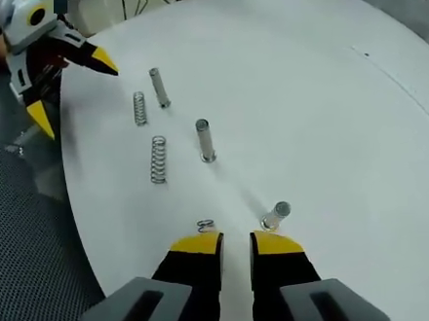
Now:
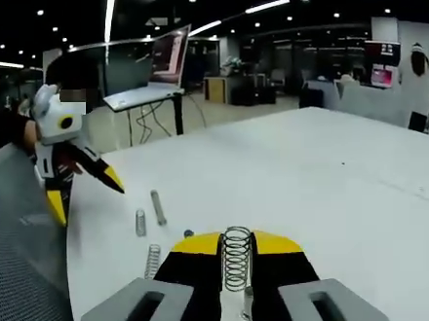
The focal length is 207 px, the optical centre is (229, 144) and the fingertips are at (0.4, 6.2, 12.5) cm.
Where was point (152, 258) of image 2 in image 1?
[156, 152]
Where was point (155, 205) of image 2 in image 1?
[156, 85]
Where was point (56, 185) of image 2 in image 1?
[36, 96]
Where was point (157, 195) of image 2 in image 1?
[158, 73]
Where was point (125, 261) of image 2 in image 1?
[127, 160]
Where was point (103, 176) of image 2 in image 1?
[92, 62]
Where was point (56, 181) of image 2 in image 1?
[36, 91]
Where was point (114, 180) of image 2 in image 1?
[105, 63]
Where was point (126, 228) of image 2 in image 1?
[124, 119]
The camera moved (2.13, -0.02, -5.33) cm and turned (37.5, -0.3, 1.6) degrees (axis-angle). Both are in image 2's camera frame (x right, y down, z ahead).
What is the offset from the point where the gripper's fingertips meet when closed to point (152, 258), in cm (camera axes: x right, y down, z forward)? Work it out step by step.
In image 1: (156, 152)
Lens distortion: too large to triangulate
Depth: about 23.1 cm
Right of the camera: about -10.2 cm
Down from the camera: about 15.2 cm
Offset = (right, down, depth) - fingertips = (-10.2, 15.2, 23.1) - (0.4, 6.2, 12.5) = (-10.6, 9.0, 10.6) cm
If I closed now, would that point be between the fingertips? no
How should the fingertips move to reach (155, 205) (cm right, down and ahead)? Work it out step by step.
In image 1: (156, 85)
Lens distortion: too large to triangulate
Depth: about 28.7 cm
Right of the camera: about -11.0 cm
Down from the camera: about 9.3 cm
Offset = (right, down, depth) - fingertips = (-11.0, 9.3, 28.7) - (0.4, 6.2, 12.5) = (-11.4, 3.1, 16.2) cm
If I closed now, would that point be between the fingertips? no
